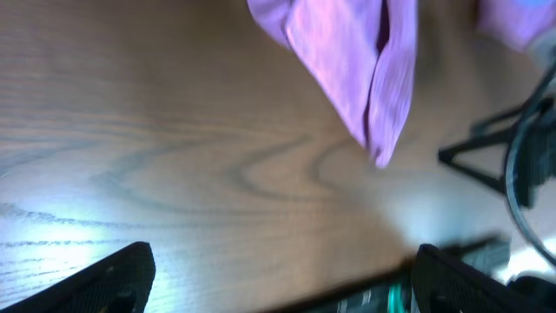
The end effector points straight at the purple cloth @ (331, 29) after shifting 55 mm right and 62 mm up.
Along where the gripper points, the separation between its tips and the purple cloth @ (331, 29) is 259 mm.
